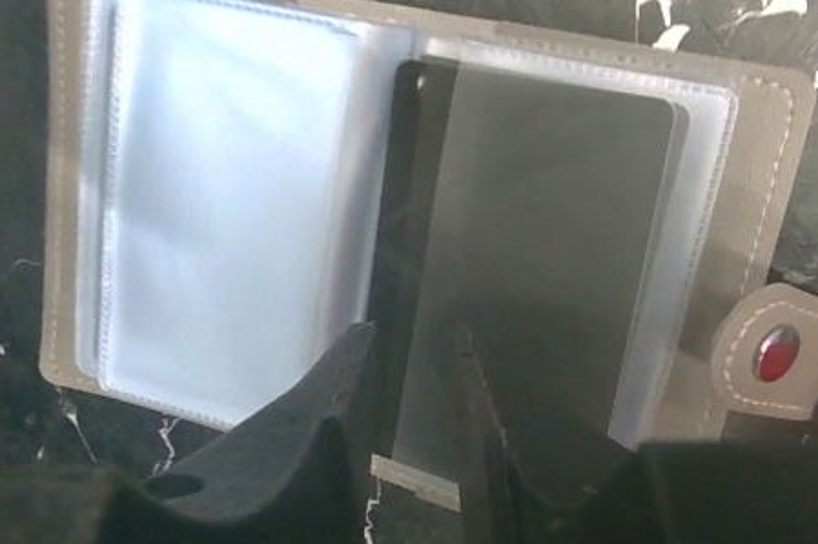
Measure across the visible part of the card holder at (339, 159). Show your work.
Physical span ≈ 10.0 cm
Edges: (393, 473), (468, 19)
Apparent span = sqrt((468 - 393)^2 + (473 - 19)^2) = 460 px
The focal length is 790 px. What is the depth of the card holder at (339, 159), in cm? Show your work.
Depth = focal length * physical span / apparent span = 790 * 10.0 / 460 = 17.2 cm
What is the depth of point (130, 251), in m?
0.181
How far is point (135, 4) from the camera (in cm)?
16.8
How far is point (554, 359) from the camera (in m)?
0.157
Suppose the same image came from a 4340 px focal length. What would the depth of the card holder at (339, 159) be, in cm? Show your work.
Depth = focal length * physical span / apparent span = 4340 * 10.0 / 460 = 94.3 cm
